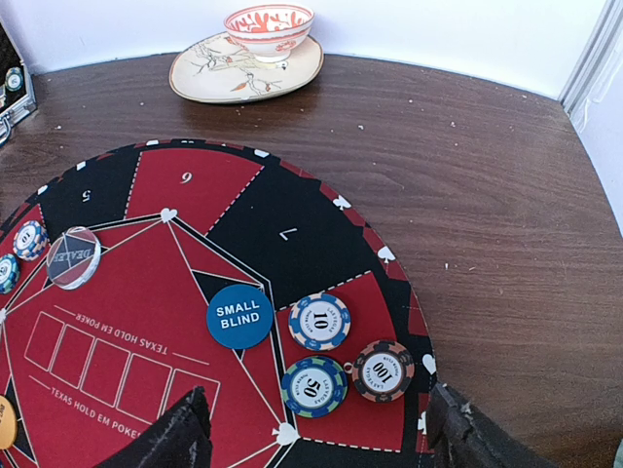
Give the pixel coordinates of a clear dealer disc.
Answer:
(74, 257)

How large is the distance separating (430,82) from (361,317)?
33.4 cm

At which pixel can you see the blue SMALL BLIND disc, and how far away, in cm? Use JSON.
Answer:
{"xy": [240, 316], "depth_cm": 22.4}

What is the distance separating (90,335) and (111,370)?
36 millimetres

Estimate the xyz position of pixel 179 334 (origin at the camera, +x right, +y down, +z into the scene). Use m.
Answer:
(-0.099, 0.075, 0.219)

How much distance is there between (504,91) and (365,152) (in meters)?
0.277

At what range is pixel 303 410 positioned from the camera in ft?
0.622

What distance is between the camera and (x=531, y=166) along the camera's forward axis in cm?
32.2

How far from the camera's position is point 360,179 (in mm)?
300

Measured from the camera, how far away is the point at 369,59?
0.422 metres

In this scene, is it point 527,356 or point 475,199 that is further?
point 475,199

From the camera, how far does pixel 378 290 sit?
240 mm

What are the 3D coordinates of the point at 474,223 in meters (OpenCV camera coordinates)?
(0.144, -0.007, 0.277)

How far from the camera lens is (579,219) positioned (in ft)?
0.932

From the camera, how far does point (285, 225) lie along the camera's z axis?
269 millimetres

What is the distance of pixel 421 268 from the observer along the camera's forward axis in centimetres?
25.3

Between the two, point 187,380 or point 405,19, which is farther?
point 405,19

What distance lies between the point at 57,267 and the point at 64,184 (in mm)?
112

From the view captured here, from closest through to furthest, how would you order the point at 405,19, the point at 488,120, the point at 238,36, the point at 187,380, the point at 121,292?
1. the point at 187,380
2. the point at 121,292
3. the point at 238,36
4. the point at 488,120
5. the point at 405,19
